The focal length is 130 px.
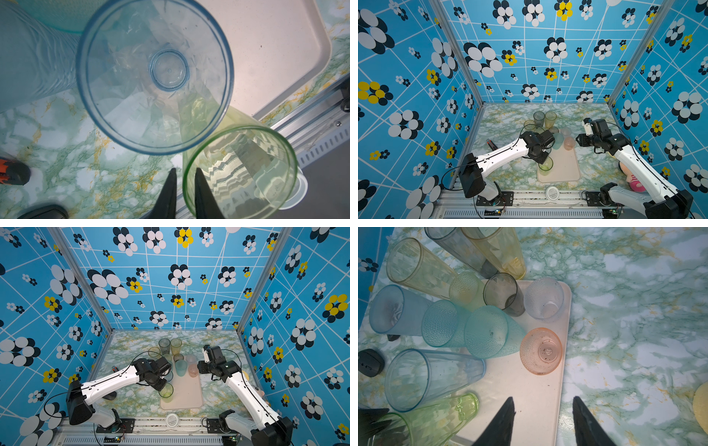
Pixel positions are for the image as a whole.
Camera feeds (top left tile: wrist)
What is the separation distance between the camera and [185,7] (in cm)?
5.9

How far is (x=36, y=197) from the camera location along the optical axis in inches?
11.03

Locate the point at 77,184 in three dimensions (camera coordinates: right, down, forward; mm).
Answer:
(-185, 133, 273)

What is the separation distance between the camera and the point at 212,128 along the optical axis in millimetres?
77

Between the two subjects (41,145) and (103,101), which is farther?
(41,145)

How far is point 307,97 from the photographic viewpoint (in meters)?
0.215

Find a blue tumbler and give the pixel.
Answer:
(154, 74)

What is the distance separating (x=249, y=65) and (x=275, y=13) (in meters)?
0.078

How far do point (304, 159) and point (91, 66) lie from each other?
387 millimetres

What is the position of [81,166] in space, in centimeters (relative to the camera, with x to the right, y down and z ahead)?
(-17.3, 9.7, 26.0)

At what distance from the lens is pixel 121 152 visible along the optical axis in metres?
0.251

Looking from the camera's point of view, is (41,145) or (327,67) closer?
(327,67)

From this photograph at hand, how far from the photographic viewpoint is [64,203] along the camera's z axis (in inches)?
11.27

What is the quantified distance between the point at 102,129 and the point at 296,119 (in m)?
0.314

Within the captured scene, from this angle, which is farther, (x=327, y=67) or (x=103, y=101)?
(x=327, y=67)

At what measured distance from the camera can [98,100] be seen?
0.248ft

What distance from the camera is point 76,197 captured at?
282 mm

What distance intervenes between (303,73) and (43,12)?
0.321m
